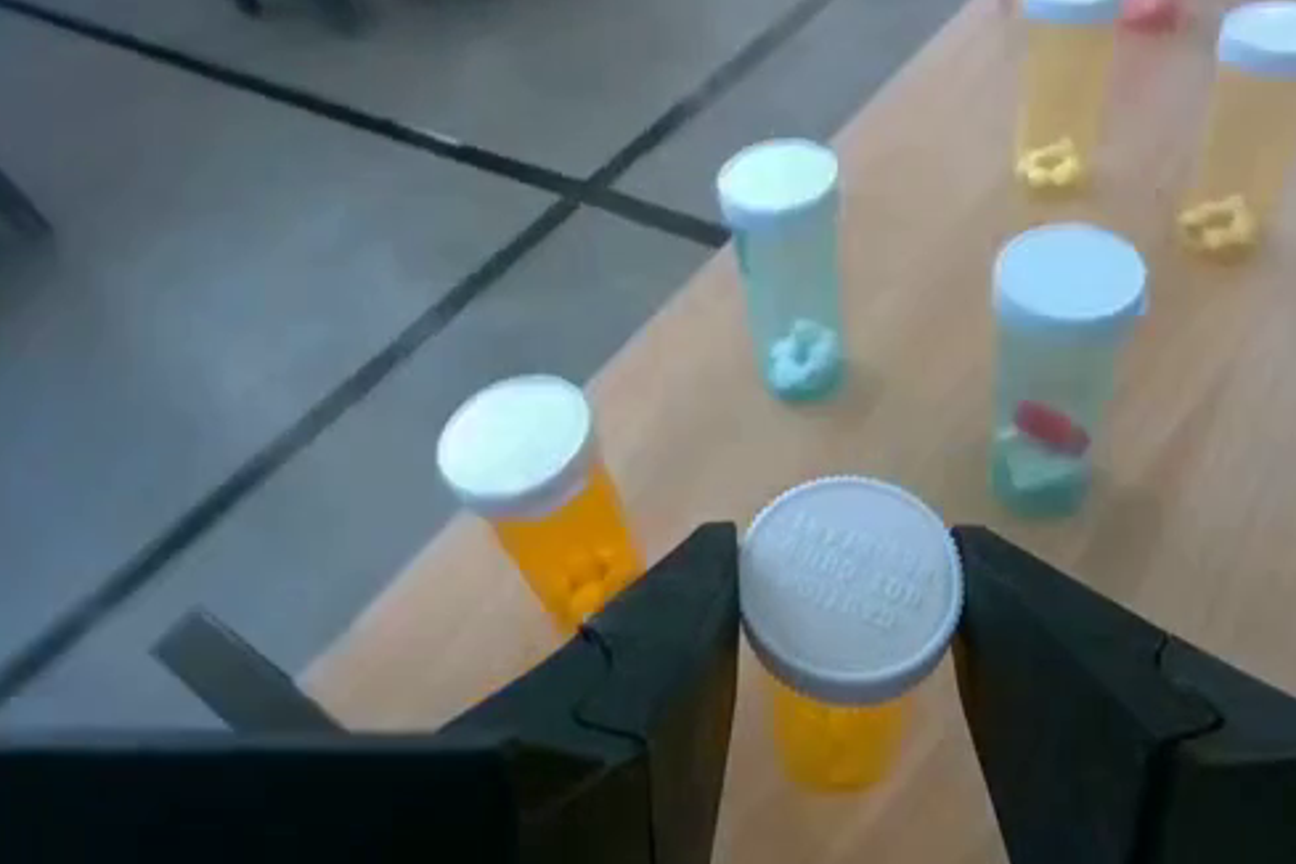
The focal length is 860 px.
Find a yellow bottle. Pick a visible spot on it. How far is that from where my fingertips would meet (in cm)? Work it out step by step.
Where the fingertips would meet: at (859, 568), depth ≈ 11.0 cm
Yellow bottle: at (523, 467), depth ≈ 14.1 cm
Ahead = object depth − fingertip depth = 14.1 − 11.0 = 3.1 cm
Right of the fingertips ≈ -5.2 cm
Down from the fingertips ≈ -1.1 cm
Straight-line distance = √(ahead² + right² + down²) = √(3.1² + (-5.2)² + (-1.1)²) = 6.2 cm
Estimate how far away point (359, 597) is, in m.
1.404
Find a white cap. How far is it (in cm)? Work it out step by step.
Pixel: (846, 555)
Opposite edges: (850, 478), (850, 703)
Size in the image = 703 − 478 = 225 px
Actual size ≈ 2.5 cm
Distance from the camera = focal length × actual size / size in the image = 860 × 2.5 / 225 = 9.6 cm
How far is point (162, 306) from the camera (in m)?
1.971
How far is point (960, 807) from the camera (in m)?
0.165
